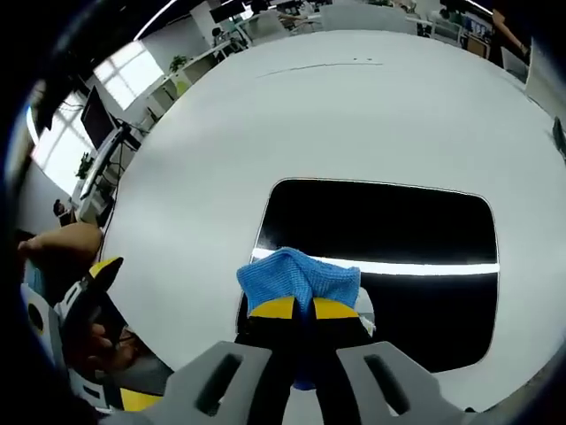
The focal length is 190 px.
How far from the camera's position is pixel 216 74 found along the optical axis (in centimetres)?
55.1

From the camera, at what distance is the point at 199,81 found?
597 mm

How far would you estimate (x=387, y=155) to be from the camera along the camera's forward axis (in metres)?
0.172

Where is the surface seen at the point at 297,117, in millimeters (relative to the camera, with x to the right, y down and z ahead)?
(7, -138, 238)

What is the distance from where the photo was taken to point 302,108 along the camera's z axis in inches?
9.68

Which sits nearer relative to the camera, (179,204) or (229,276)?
(229,276)

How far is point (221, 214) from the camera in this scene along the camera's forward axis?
0.197 meters

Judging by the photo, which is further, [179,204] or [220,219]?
[179,204]

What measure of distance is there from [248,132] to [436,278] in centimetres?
28.9

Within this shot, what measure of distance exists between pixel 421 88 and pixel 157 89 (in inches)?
181.27

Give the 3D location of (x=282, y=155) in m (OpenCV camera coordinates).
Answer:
(-0.012, -0.070, 0.210)

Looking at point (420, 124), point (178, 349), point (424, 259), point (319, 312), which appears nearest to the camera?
point (319, 312)

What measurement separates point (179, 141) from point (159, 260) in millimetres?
262

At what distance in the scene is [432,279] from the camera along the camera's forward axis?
0.109 m

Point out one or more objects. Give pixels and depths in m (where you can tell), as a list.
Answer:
- dark mirror (398, 230)
- blue cleaning cloth (299, 278): 0.109 m
- white bench (266, 124): 0.250 m

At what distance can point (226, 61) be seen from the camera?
661 millimetres

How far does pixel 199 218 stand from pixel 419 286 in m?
0.235

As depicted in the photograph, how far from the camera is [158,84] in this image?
246.2 cm
